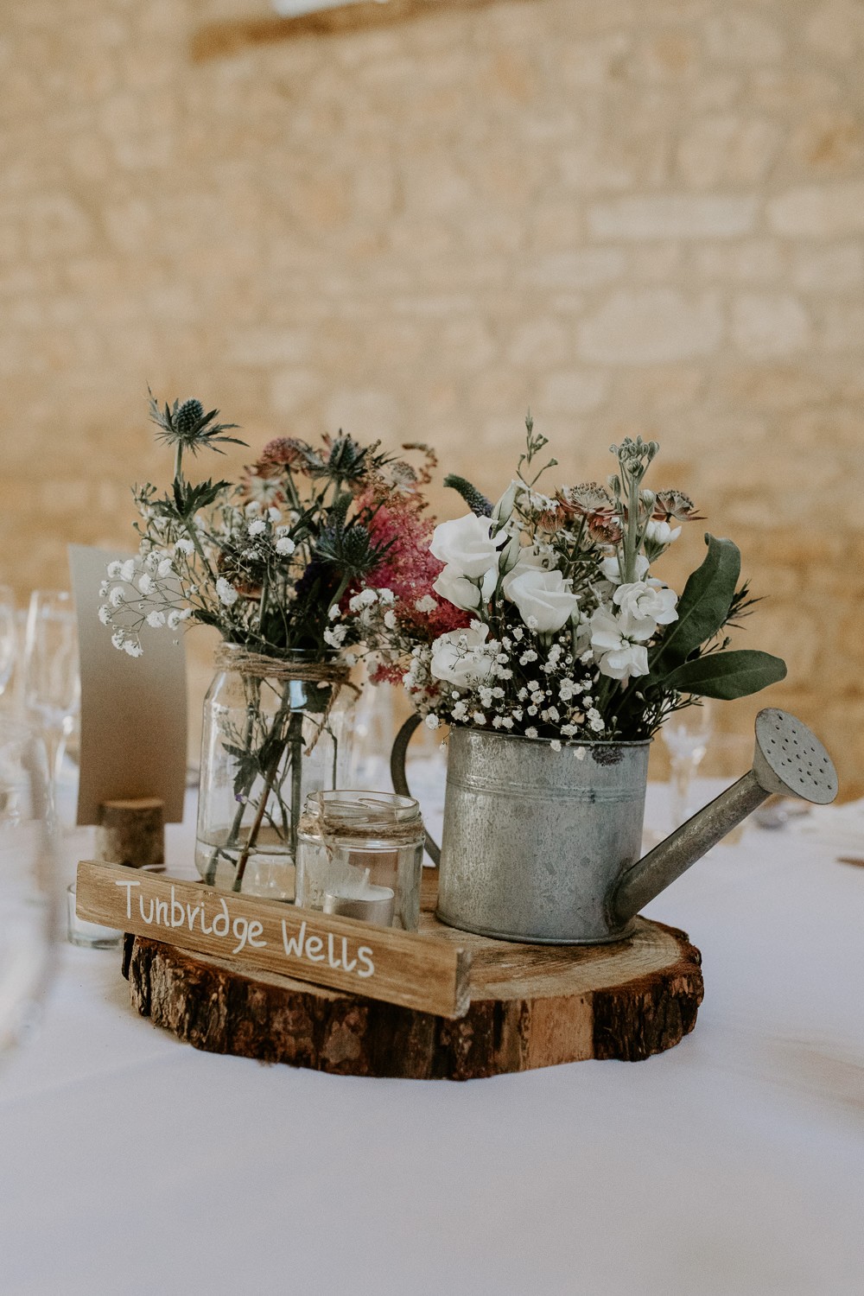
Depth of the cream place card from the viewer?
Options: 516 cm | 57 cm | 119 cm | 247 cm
119 cm
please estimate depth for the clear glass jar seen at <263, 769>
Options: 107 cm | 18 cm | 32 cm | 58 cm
107 cm
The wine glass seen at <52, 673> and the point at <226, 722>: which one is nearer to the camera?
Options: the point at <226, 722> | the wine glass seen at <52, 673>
the point at <226, 722>
